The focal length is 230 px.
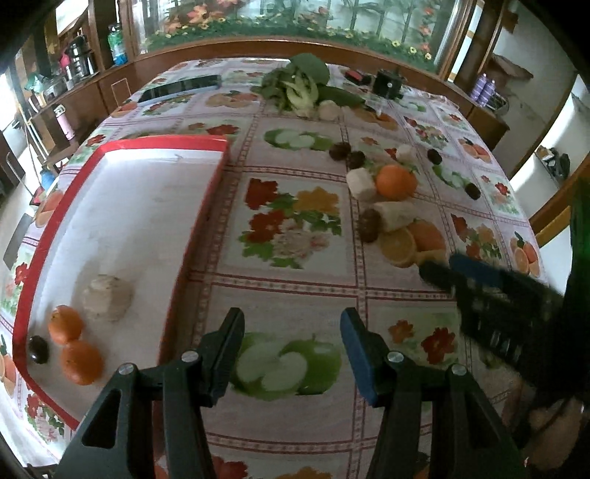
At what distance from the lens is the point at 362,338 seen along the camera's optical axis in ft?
0.293

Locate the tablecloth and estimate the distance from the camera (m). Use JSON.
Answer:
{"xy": [295, 295], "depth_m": 0.168}

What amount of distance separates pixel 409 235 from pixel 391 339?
107 millimetres

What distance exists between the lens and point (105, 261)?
158 millimetres

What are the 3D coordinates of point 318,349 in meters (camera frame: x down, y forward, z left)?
(0.068, 0.152, -0.019)

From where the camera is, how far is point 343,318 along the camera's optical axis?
0.113m

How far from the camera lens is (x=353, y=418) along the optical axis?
0.128 meters

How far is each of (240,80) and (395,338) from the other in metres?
0.487

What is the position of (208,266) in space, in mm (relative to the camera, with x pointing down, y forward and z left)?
(10, 172, 66)

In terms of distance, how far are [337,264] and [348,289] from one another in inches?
0.89

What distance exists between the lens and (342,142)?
232mm

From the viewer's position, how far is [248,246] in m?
0.183

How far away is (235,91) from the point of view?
31.9cm

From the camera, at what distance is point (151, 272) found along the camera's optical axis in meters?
0.161

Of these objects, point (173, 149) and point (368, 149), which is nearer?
point (173, 149)

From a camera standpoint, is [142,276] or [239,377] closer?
[239,377]

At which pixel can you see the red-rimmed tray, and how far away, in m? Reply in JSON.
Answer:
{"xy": [207, 192], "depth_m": 0.165}

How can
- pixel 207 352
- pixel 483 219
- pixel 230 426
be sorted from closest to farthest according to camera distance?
pixel 207 352
pixel 230 426
pixel 483 219

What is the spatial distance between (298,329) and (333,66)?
603 mm
